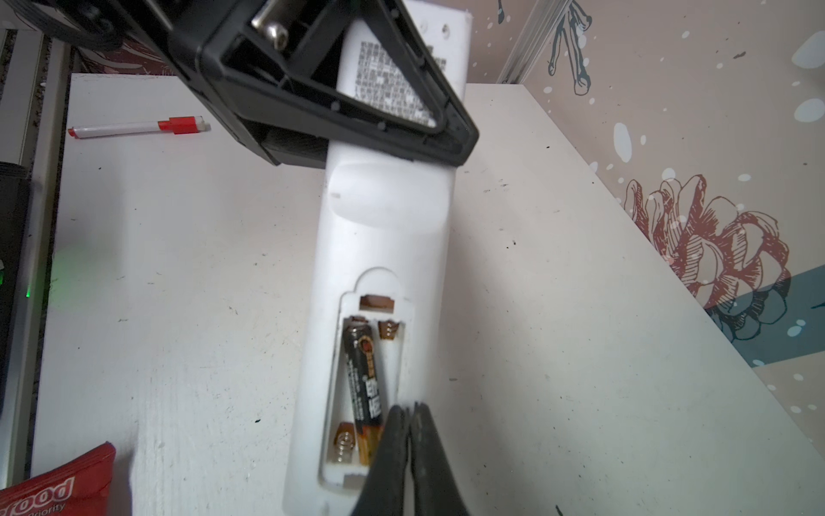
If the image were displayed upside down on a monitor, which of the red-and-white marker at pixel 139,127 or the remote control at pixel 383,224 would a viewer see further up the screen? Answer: the remote control
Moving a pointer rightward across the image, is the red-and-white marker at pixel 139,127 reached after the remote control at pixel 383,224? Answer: no
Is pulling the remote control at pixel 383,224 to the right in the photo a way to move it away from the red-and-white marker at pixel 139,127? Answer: yes
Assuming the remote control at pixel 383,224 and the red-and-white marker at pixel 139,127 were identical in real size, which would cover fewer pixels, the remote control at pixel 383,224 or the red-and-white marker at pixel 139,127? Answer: the red-and-white marker
